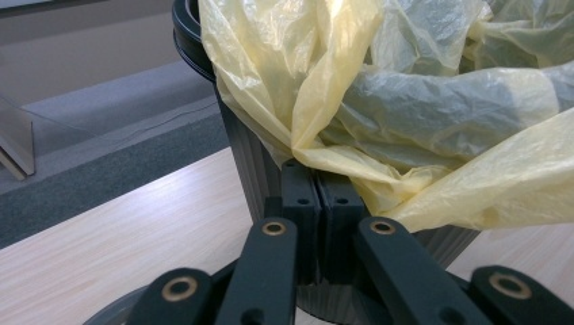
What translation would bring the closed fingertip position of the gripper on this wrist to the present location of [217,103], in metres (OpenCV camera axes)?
(-0.431, -0.370, 1.676)

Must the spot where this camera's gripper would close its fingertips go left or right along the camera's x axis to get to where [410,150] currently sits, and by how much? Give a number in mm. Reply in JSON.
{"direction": "right", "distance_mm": 38}

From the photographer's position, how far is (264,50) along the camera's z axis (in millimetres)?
94

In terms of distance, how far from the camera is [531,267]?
32.4cm

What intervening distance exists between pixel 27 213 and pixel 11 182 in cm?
26.9

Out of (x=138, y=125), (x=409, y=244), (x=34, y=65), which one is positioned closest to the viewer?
(x=409, y=244)

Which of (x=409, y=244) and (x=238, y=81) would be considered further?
(x=238, y=81)

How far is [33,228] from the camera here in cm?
115.2

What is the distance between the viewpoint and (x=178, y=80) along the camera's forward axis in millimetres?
2039

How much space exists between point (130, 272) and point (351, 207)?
1.112 ft

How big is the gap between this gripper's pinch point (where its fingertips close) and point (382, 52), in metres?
0.10

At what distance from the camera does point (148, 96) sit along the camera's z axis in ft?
6.18

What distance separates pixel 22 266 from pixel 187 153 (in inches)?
44.88

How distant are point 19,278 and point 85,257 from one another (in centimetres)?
6.9

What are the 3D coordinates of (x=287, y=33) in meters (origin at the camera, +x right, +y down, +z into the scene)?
(0.000, -0.041, 0.093)

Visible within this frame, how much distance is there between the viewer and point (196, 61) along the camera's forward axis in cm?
13.6

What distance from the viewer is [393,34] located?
0.17 meters

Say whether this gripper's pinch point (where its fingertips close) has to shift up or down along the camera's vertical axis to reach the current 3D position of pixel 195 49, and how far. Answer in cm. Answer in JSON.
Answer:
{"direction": "up", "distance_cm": 5.8}

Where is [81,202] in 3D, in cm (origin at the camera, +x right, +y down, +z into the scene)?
(-87.2, 16.8, 124.1)

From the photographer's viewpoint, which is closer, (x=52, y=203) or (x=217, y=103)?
(x=52, y=203)

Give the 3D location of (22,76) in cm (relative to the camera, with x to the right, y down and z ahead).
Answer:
(-106.4, -34.9, 117.5)

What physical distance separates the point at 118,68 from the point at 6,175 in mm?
733

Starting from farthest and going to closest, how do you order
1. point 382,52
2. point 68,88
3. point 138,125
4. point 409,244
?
point 138,125 > point 68,88 > point 382,52 > point 409,244

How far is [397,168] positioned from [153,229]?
347 millimetres

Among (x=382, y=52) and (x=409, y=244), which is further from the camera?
(x=382, y=52)

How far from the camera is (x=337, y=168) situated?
3.72 inches

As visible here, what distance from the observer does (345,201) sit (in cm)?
8.3
